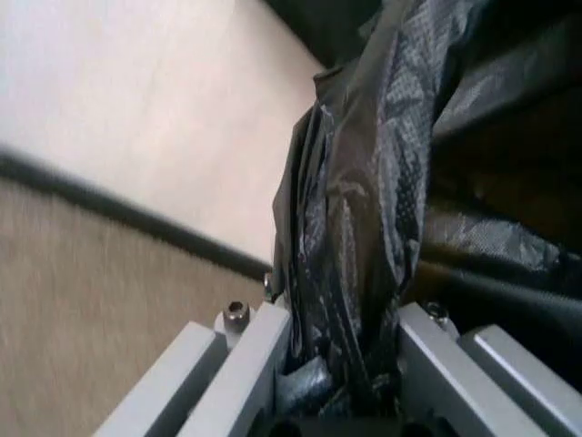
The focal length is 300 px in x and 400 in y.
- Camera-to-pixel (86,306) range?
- 0.463 metres.
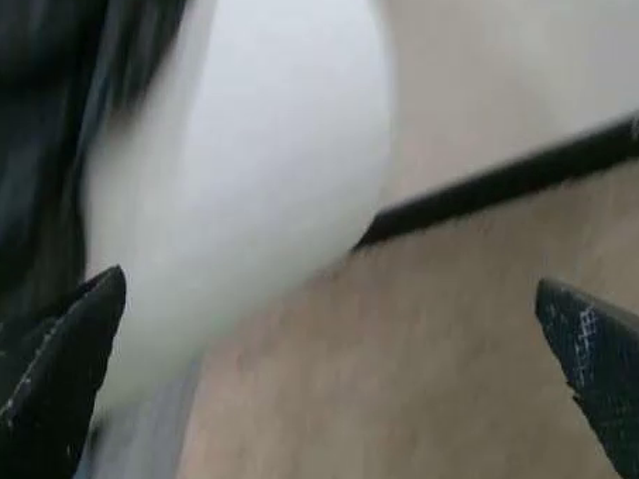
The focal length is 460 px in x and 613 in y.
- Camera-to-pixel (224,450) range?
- 0.806 metres.
